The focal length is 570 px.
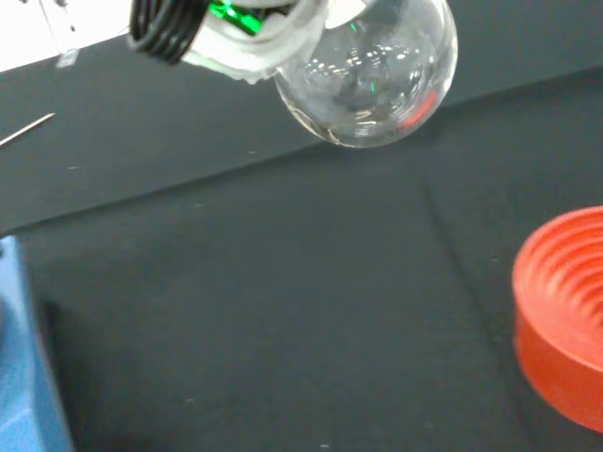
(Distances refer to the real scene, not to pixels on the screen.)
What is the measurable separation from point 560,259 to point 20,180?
465 mm

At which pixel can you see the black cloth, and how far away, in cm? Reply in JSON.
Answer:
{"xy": [283, 301], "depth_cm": 36.0}

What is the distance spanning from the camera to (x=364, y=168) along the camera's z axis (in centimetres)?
43.2

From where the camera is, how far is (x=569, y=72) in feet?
1.48

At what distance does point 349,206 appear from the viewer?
1.331 feet

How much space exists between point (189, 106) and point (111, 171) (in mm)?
102

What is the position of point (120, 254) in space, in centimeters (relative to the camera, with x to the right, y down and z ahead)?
(-13.6, 2.1, 42.9)

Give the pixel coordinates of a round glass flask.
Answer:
[372,80]

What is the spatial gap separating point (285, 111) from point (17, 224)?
0.25m

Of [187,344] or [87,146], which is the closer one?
[187,344]

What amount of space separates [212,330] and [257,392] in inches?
2.18

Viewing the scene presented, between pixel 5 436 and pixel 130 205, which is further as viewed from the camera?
pixel 130 205

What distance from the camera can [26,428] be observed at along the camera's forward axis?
260mm

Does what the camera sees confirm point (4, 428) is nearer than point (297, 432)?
Yes

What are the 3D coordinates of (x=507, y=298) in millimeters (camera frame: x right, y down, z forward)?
(114, 40, 324)

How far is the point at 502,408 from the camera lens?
0.28 meters

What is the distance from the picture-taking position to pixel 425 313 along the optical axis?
1.083ft

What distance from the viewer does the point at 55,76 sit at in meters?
0.68

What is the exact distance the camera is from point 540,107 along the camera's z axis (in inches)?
16.98
